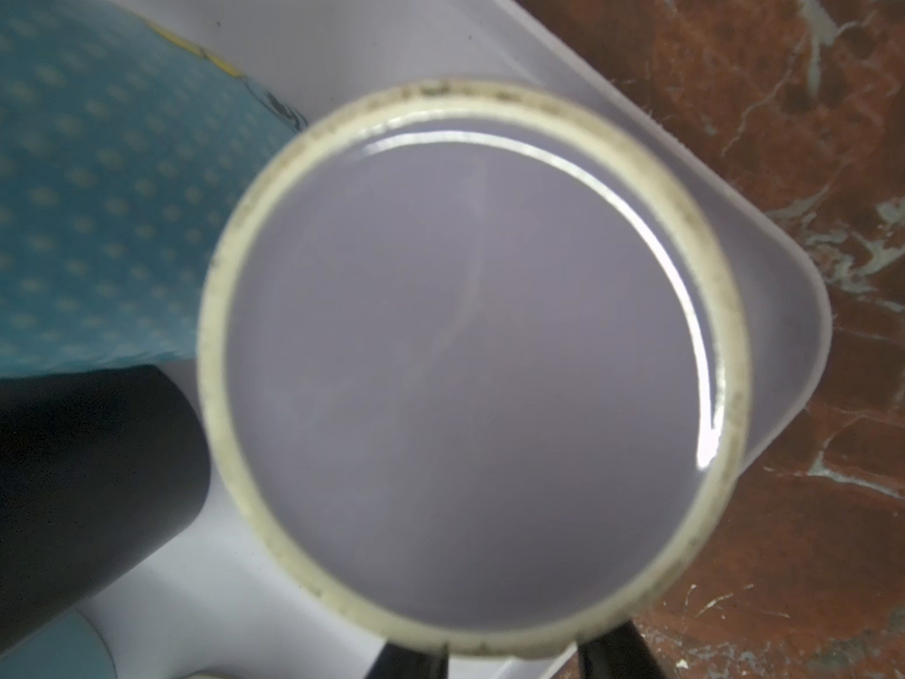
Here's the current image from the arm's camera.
What distance lies between the lilac tray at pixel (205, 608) and the tips of the gripper, in centimeters? Digits only. Answer: 16.3
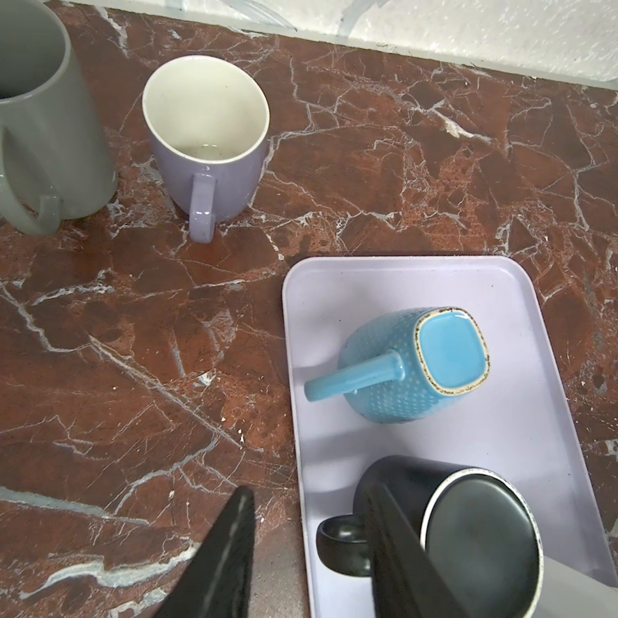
What distance lies between the lilac mug and the tips of the gripper, in centimeters? Digits only. Answer: 30.0
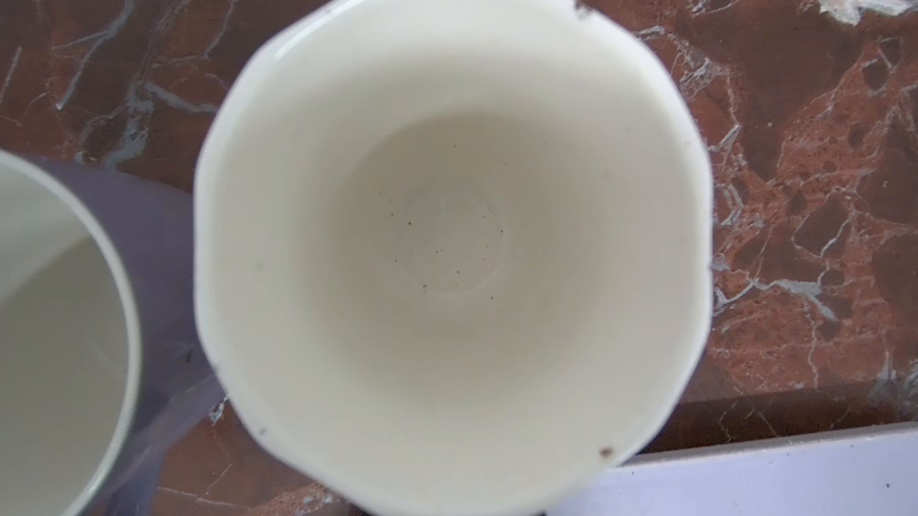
What distance lies between the mug at pixel (0, 300) and the tips of the gripper, in centimeters? Digits only. Answer: 16.0
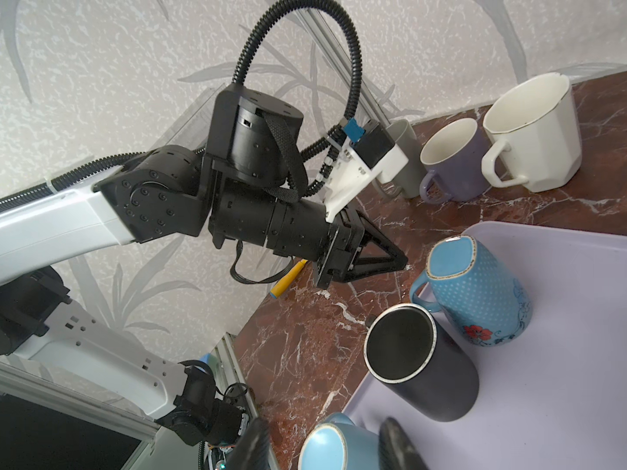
What distance lies between the blue flowered mug at pixel (482, 297) and the tips of the gripper, in centimeters? Digits only. Answer: 25.3
